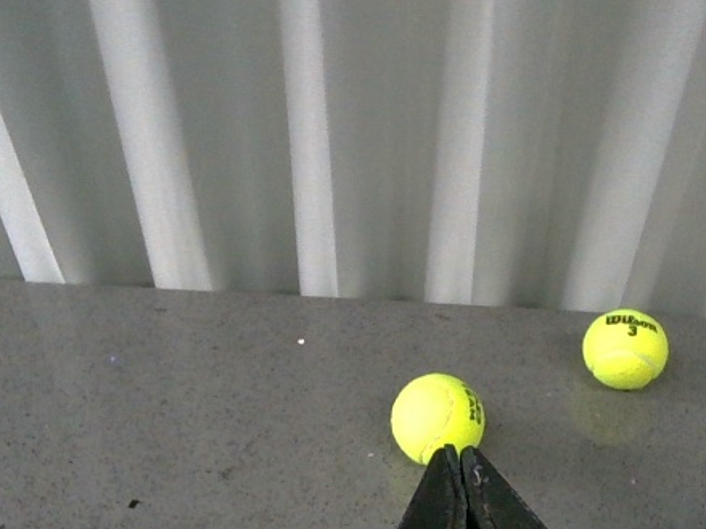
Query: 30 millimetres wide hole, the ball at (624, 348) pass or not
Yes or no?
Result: No.
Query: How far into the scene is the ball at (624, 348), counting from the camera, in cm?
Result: Roughly 52.6 centimetres.
